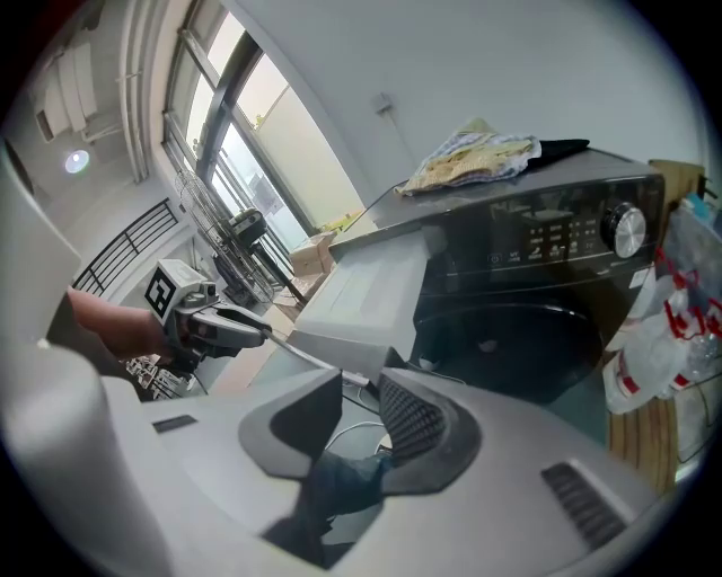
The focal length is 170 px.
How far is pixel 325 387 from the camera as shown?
90 mm

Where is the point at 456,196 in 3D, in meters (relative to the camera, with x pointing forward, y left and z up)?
(0.207, -0.136, 0.130)

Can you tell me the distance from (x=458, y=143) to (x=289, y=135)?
5.296 ft

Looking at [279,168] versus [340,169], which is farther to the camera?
[279,168]

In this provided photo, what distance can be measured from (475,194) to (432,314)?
202 millimetres

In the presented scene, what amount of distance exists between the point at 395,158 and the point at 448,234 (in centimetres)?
81.8

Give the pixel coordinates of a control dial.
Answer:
[626,228]

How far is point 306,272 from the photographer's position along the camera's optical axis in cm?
153.0

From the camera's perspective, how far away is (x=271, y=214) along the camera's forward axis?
78.01 inches

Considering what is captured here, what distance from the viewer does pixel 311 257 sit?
4.647 ft

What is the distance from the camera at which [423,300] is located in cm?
29.4

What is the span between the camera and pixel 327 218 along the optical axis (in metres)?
1.69

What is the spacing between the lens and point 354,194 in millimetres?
1353

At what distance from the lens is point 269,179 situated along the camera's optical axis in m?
1.56

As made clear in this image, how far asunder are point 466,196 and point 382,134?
2.692 feet

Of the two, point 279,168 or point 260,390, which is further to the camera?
point 279,168

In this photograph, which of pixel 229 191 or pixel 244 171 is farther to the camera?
pixel 229 191

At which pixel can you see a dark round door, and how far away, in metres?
(508, 338), 0.237 metres

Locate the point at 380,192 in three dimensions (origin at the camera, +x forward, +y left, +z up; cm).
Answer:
(92.1, -11.8, 56.5)
